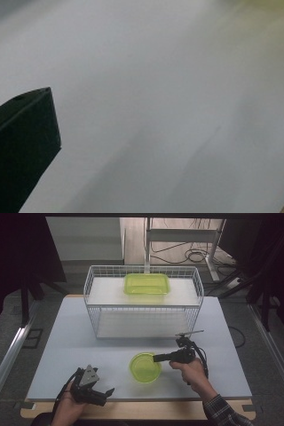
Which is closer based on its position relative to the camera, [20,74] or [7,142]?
[7,142]

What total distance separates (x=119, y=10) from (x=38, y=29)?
2.26 inches

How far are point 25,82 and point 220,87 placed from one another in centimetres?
11.7

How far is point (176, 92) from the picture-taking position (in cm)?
14.8

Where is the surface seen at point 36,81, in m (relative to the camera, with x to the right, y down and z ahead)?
(-0.063, -0.015, 0.162)

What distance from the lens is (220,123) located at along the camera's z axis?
0.136 m

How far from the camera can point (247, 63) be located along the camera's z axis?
0.153 metres

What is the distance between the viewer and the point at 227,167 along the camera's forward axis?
0.124m

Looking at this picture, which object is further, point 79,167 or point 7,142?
point 79,167

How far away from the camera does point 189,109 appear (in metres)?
0.142

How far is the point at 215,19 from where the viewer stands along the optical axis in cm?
17.4

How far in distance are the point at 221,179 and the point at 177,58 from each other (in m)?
0.077

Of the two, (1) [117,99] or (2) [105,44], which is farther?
(2) [105,44]

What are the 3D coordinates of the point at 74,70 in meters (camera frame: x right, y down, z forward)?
(-0.041, -0.022, 0.163)

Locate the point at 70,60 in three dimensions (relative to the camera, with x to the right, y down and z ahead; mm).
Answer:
(-45, -29, 167)

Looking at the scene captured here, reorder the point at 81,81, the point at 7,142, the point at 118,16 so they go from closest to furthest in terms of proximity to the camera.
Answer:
the point at 7,142 → the point at 81,81 → the point at 118,16

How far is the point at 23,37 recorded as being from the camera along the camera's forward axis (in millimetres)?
181

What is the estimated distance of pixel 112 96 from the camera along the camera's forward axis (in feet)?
0.494

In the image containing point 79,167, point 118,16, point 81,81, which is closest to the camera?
point 79,167

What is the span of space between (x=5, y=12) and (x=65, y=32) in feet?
0.175

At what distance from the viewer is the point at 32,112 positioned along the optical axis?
7.8 centimetres

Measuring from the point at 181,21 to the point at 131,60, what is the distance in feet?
0.151

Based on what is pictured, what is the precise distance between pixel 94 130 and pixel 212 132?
0.206 feet
